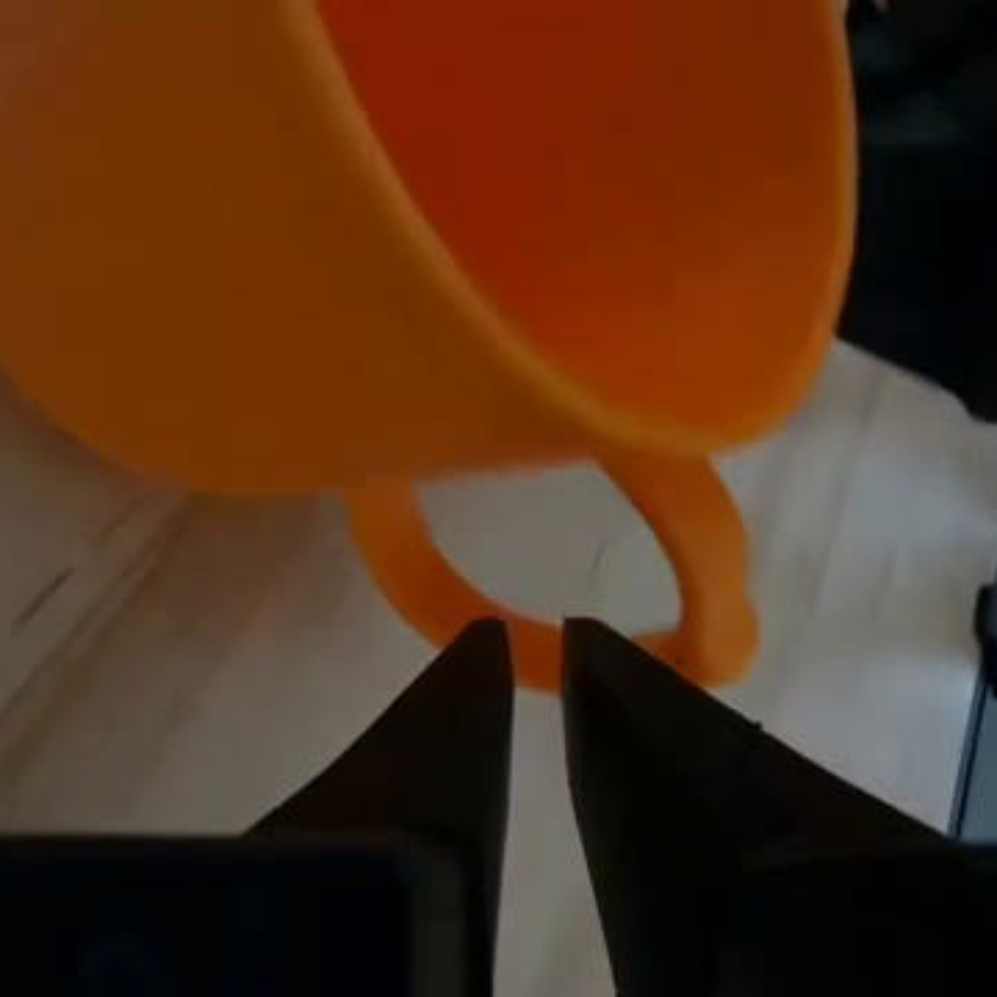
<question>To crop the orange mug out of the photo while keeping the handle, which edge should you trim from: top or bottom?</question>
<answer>top</answer>
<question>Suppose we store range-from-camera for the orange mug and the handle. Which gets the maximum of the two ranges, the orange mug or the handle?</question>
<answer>the handle</answer>
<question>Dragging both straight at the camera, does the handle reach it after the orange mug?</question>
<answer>yes</answer>
